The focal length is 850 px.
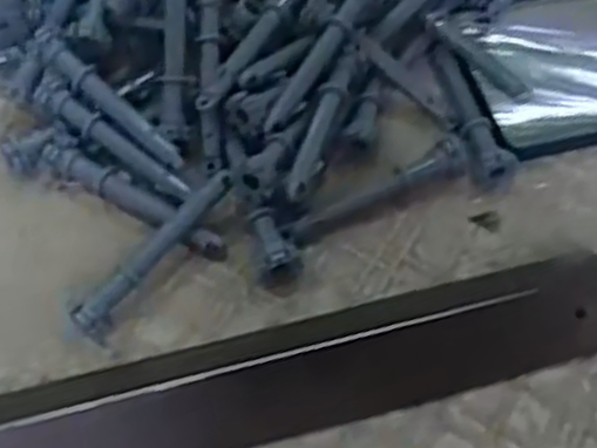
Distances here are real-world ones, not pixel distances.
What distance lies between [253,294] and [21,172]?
0.413ft

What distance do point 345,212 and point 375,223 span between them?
0.074 feet

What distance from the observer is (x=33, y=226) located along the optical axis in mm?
398

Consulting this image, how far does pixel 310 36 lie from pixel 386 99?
0.169ft

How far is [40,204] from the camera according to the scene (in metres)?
0.405

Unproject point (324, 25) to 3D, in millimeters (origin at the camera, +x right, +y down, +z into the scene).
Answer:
(13, -98, 422)

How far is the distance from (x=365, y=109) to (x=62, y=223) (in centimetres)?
15.7

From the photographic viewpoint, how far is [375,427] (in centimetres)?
35.4

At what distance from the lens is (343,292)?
38.4cm

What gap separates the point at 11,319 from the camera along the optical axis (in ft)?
1.204

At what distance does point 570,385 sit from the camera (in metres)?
0.363

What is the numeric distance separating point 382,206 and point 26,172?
17.1 centimetres

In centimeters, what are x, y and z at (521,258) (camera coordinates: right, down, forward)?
(10.3, 1.6, 39.7)

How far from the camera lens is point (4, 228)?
39.6cm

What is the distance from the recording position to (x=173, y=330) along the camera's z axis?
0.368 metres

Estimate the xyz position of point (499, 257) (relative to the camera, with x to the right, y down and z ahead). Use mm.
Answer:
(92, 15, 395)

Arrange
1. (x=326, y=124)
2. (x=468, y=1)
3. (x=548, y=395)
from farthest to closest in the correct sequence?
(x=468, y=1) > (x=326, y=124) > (x=548, y=395)

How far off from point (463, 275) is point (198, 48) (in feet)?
0.550

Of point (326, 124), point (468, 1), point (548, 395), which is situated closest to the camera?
point (548, 395)

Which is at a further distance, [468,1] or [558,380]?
[468,1]

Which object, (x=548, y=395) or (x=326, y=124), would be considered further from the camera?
(x=326, y=124)

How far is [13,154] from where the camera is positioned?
0.400 metres
